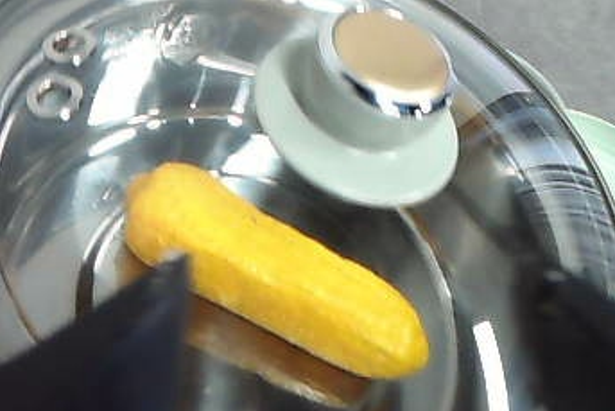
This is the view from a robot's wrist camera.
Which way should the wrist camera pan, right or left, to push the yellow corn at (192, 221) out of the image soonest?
right

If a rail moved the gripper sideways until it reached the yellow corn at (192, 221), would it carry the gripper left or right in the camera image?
left

